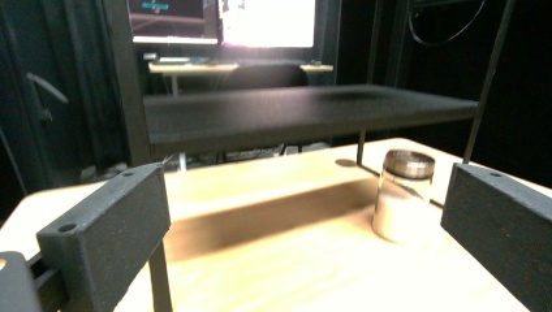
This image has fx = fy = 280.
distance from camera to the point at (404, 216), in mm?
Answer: The depth is 242 mm.
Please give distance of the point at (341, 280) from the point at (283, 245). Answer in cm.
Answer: I get 5.5 cm.
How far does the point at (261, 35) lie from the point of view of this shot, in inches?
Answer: The depth is 75.7 in.
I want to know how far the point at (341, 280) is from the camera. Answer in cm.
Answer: Depth: 20.4 cm.
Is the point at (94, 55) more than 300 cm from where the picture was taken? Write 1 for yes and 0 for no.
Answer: 0
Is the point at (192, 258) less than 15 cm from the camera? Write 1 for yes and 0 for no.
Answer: 0
